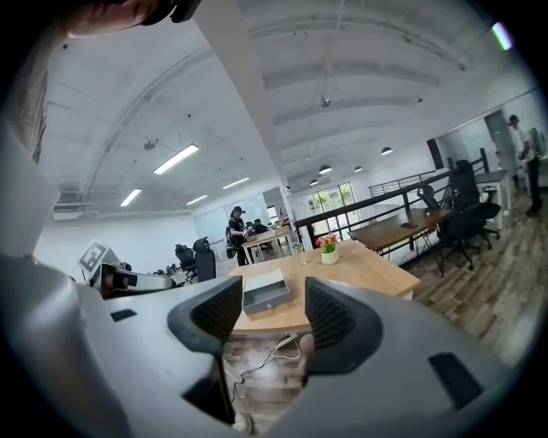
the spot at x=279, y=97 range from camera (m) ... 2.33
the spot at x=341, y=130 range from camera (m) ... 3.92
the spot at x=210, y=143 range from camera (m) ... 3.14
the spot at x=165, y=136 range from camera (m) ... 2.16
the spot at x=220, y=212 range from camera (m) ... 5.89
the spot at x=368, y=143 range from camera (m) ... 4.67
